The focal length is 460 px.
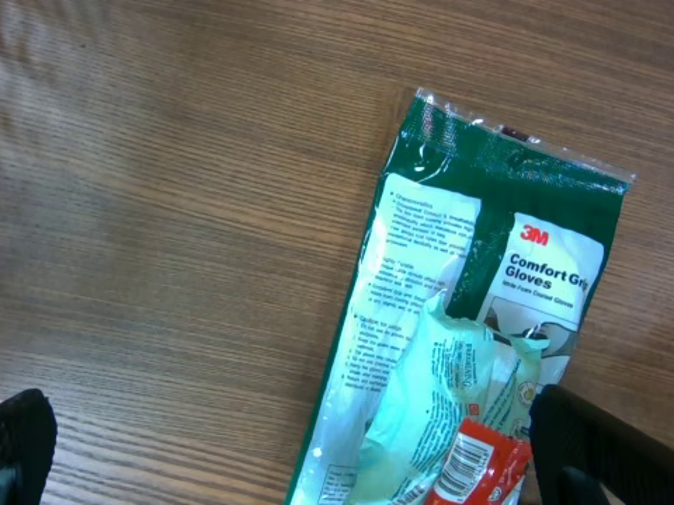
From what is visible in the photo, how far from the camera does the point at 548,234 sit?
25.5cm

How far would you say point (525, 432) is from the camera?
0.718 ft

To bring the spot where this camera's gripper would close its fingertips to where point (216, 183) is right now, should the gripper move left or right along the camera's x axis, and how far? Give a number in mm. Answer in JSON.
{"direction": "left", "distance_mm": 55}

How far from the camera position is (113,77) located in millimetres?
231

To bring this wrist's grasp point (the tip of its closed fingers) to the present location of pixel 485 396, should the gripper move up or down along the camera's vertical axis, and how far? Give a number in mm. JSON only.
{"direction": "down", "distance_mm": 32}

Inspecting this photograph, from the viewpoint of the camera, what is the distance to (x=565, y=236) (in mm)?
258

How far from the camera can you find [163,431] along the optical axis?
240 millimetres

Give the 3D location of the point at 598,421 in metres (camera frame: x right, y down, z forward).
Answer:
(0.045, 0.029, 0.082)

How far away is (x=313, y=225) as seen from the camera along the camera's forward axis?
0.818 ft

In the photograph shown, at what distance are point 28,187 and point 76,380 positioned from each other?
4.19 inches

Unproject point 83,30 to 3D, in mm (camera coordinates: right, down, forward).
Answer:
(-134, -118, 228)

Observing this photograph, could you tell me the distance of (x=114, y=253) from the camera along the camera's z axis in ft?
0.76

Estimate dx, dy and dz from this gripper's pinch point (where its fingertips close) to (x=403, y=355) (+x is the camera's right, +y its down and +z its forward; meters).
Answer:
(0.043, 0.018, 0.141)

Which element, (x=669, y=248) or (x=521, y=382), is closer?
(x=521, y=382)

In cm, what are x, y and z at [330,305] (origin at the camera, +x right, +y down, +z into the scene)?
(-0.4, 2.9, 25.2)

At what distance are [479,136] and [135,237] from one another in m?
0.19

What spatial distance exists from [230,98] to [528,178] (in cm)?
16.8

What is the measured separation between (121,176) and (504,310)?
0.713ft

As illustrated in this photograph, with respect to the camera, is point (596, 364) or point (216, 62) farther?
point (596, 364)

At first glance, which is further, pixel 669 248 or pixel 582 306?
pixel 669 248

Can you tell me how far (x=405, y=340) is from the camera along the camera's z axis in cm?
24.2

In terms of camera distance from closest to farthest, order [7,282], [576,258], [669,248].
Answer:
[7,282] → [576,258] → [669,248]

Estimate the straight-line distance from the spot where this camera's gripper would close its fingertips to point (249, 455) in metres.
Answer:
0.18

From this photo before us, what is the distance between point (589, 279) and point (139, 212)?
247 millimetres

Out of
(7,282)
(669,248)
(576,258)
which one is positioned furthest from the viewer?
(669,248)

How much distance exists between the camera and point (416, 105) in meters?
0.25

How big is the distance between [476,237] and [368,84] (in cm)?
10.1
